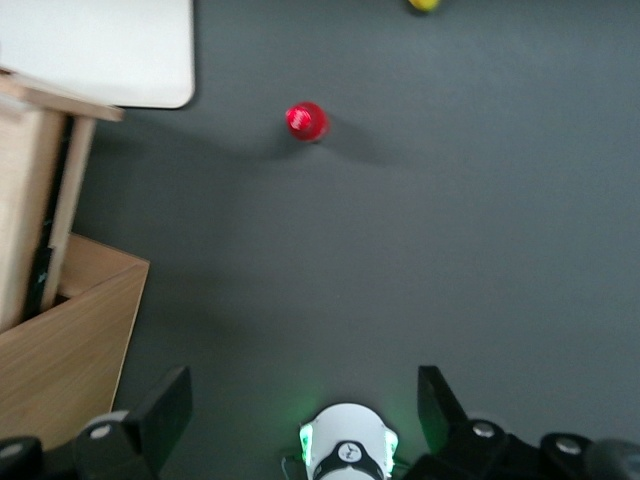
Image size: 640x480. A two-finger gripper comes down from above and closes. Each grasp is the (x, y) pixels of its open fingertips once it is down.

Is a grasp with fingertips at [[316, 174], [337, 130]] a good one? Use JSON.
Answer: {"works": false, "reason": "misses"}

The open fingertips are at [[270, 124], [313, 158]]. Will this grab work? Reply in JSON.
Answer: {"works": false, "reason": "slips"}

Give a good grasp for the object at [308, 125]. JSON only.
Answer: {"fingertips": [[294, 144], [317, 101]]}

